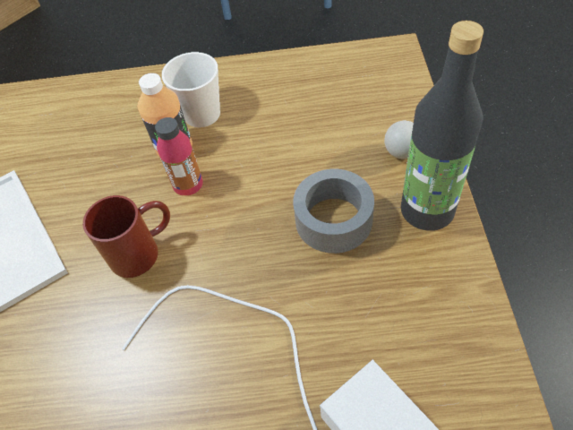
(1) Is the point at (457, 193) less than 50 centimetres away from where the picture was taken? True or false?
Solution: false
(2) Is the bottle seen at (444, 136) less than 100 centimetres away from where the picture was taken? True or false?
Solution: true
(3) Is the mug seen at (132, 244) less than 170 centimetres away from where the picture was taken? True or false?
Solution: true
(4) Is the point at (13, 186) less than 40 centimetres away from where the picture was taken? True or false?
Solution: false
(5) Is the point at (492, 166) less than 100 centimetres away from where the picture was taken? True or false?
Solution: false
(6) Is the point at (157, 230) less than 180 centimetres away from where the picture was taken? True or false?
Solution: true
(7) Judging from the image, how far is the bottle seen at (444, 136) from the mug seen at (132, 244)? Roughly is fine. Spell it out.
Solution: forty centimetres
